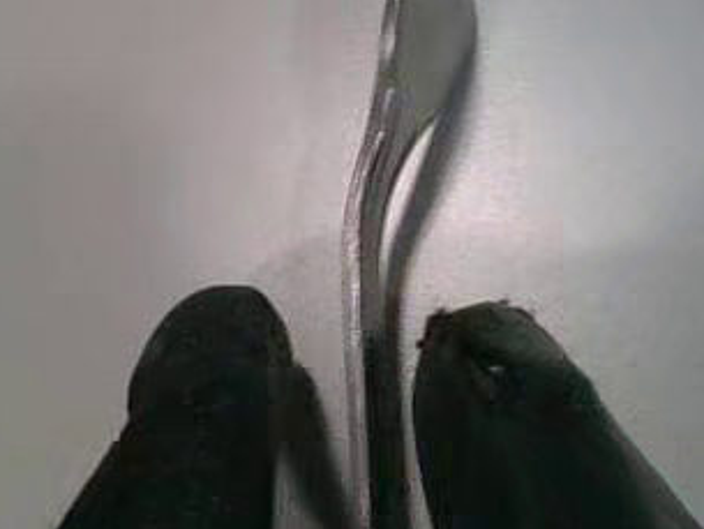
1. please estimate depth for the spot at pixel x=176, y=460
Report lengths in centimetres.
7.0 centimetres
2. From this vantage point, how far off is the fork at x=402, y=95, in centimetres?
11.4 centimetres
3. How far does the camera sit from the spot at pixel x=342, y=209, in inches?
4.4 inches
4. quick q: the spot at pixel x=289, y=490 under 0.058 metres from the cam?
nope
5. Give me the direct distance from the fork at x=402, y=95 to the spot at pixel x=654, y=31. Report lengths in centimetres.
3.0 centimetres
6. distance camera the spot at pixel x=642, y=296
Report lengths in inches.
4.2 inches
